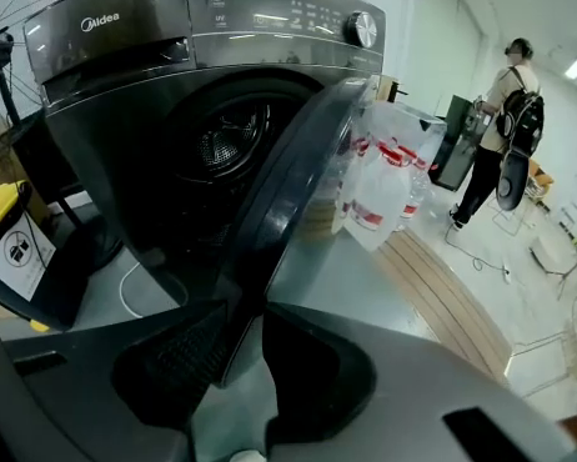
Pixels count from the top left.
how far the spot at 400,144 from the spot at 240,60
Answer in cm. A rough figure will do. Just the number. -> 130
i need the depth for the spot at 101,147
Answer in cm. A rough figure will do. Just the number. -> 15
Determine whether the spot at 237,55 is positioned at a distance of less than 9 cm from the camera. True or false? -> False.
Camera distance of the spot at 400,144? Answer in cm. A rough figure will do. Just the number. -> 112
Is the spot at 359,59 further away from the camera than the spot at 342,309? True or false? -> False.
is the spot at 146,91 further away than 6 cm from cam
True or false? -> True.
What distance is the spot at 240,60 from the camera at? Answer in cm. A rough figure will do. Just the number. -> 17
